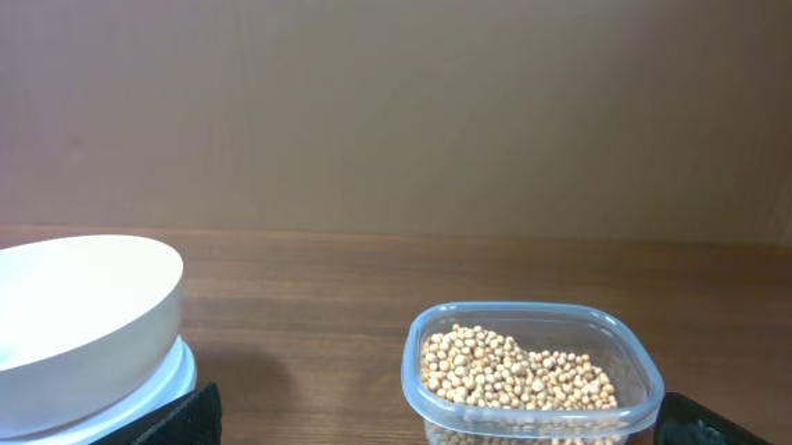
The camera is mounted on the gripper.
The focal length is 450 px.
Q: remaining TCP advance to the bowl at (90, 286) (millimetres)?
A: 237
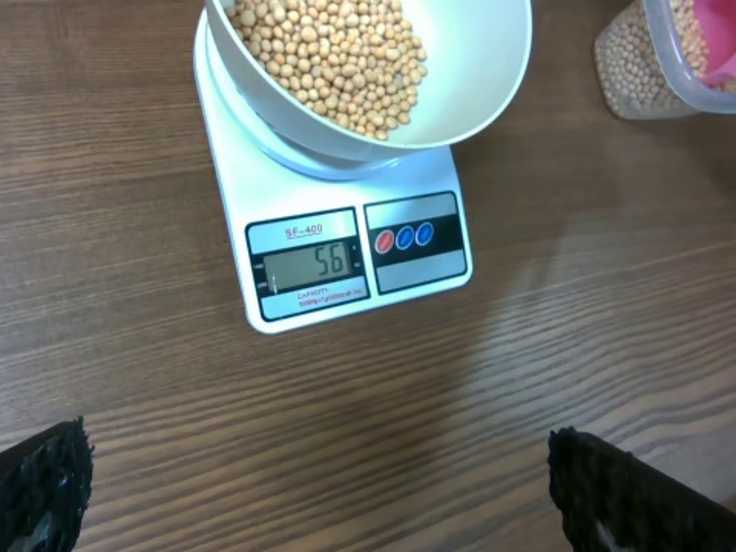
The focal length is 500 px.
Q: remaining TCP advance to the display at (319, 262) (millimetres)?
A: 190
